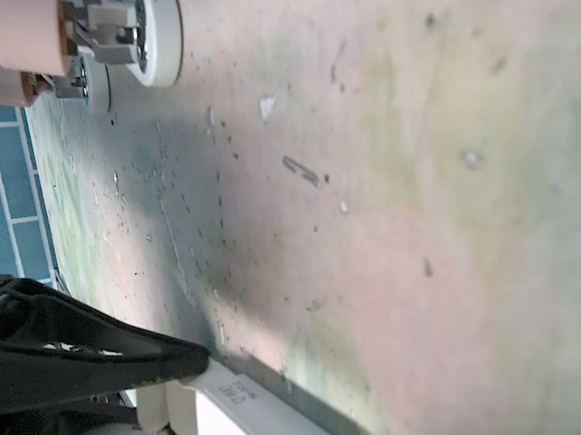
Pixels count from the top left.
> Seen from the camera, which is farther off, point <258, 57> or point <91, 316>?
Point <91, 316> is further.
> Seen from the camera, which is farther off, point <101, 417> or point <258, 348>?
Point <101, 417> is further.
> Seen from the camera, which is farther off, point <384, 353> or point <282, 138>?
Point <282, 138> is further.
> Checking: how far is point <254, 206> from my camera right now, in cm?
Point <254, 206> sits about 11.4 cm away.
> how far between point <384, 353> and point <254, 206>
In cm, please.
Looks like 5.0 cm.
> what is distance between point <91, 316> and point <258, 57>
In cm, please.
Around 10.3 cm.
